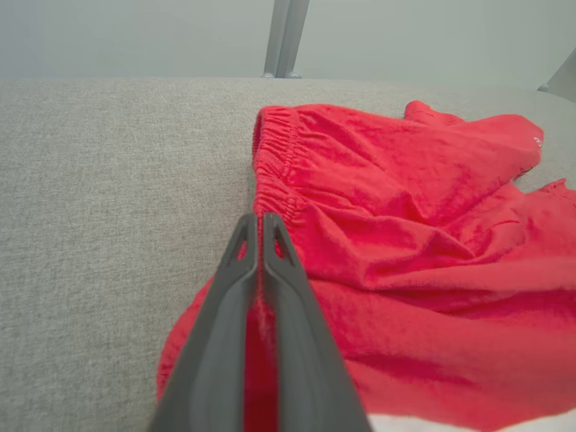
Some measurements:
Estimate the true distance between the point at (462, 26) and the point at (107, 371). (in millimeters)
Answer:
955
Give me the depth of the point at (27, 232). (in millimeters)
Answer:
131
How much distance separates the camera from the point at (462, 26) in millimeters?
Answer:
734
How far away from the viewer does the point at (107, 371) sit in millimeters?
Answer:
105
How far does the camera sit from the point at (200, 236) in millimeters?
Answer:
153
The point at (200, 236) and the point at (248, 93): distance in millimeters?
Answer:
181
Compute the depth of the point at (12, 316) in camera coordinates. (in millimeters)
Answer:
107
